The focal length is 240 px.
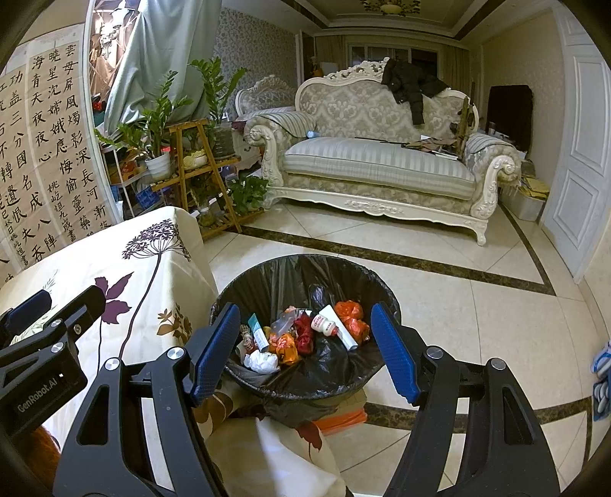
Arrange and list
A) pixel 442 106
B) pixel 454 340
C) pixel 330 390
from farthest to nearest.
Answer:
pixel 442 106 → pixel 454 340 → pixel 330 390

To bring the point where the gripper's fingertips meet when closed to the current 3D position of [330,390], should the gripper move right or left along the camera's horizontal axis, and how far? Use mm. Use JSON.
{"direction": "right", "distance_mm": 25}

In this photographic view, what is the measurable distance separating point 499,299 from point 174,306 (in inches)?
53.97

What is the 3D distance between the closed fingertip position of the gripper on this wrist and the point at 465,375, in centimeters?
8.9

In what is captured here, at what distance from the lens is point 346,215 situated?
1638mm

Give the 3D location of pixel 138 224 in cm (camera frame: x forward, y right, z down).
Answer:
(41.0, -36.0, -4.9)

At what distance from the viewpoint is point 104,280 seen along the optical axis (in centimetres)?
27.0

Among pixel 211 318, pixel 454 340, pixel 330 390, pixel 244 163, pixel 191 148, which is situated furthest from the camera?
pixel 244 163

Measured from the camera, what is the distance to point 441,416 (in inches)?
1.72

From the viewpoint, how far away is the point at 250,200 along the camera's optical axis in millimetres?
1422

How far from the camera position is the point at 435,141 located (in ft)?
4.288

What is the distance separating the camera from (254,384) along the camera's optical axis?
0.769 feet

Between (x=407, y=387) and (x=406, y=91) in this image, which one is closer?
(x=407, y=387)

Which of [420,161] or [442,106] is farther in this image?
[442,106]

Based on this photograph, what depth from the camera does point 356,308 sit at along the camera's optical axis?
1.258 ft

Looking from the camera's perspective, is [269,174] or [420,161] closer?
[420,161]

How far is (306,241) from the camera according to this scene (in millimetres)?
1414

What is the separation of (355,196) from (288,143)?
1.935ft

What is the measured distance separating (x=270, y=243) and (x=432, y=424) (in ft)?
4.564

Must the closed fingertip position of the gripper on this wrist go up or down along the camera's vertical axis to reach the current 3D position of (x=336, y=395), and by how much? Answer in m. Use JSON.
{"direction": "down", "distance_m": 0.123}

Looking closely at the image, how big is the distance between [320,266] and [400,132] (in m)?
1.706

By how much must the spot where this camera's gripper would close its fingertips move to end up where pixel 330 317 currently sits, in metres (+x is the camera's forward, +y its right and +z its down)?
(0.247, 0.039, 0.080)

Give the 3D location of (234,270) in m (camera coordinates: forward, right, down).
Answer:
(1.218, -0.383, 0.128)

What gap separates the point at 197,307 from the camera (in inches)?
12.53

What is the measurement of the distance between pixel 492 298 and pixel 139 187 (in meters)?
2.169

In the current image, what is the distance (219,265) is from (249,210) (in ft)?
1.228

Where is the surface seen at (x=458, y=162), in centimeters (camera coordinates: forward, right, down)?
(118.0, 95.2, -52.6)
